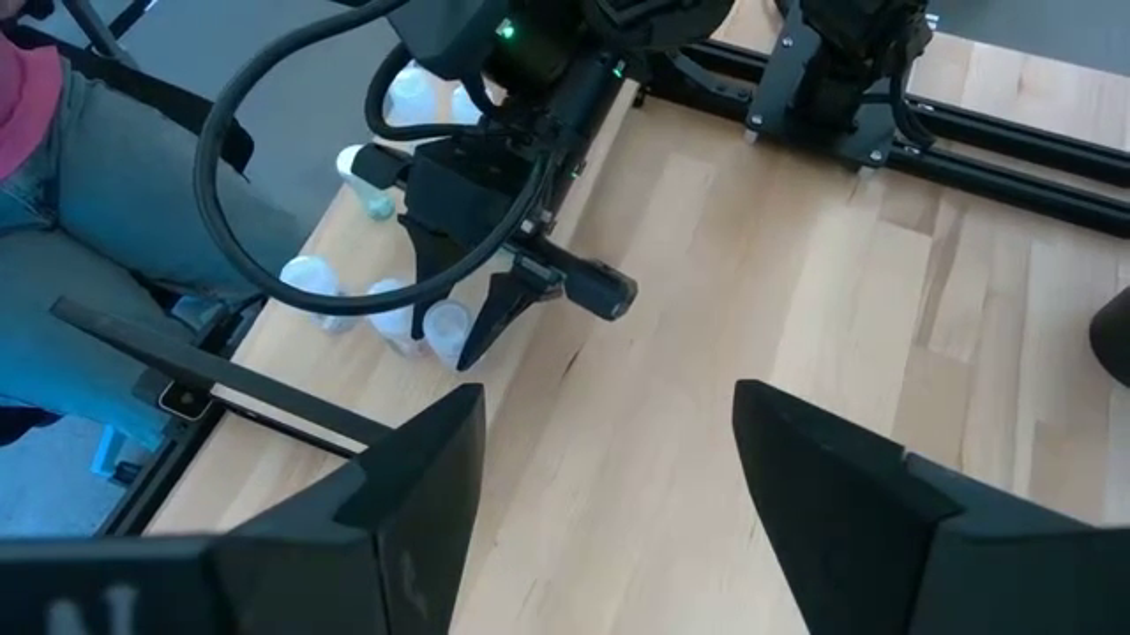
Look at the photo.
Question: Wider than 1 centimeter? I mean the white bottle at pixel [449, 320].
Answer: yes

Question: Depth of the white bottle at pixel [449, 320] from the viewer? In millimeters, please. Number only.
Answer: 355

